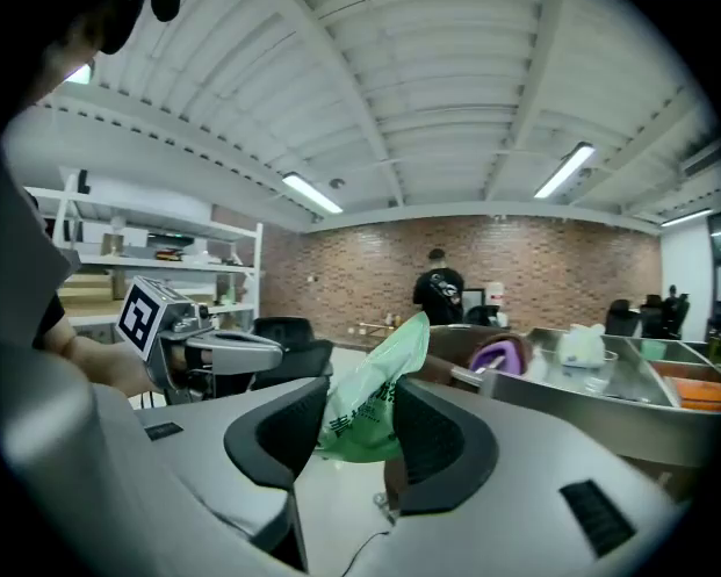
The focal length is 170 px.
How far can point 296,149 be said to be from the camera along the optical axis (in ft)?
6.86

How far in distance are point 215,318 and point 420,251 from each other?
3.66 m

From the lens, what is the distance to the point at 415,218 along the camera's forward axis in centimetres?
360.0

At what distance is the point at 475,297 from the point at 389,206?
107.91 inches

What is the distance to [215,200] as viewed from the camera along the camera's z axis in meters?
2.31

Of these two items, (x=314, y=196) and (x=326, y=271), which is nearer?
(x=314, y=196)

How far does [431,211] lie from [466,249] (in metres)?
1.07

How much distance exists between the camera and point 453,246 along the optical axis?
330.3cm

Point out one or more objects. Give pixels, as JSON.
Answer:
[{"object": "green bag", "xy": [379, 369]}]

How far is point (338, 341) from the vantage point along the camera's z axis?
423.7 cm

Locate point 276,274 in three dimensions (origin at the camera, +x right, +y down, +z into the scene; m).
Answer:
(-2.555, -0.434, 5.053)

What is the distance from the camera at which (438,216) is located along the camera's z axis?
3.41 m

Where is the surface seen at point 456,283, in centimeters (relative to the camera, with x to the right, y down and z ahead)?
(133.0, -6.8, 224.8)

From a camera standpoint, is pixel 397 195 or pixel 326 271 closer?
pixel 397 195

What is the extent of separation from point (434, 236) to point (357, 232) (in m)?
1.78

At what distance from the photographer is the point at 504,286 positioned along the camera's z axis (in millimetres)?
2917

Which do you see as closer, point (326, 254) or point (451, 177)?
point (451, 177)

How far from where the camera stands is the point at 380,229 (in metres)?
3.90
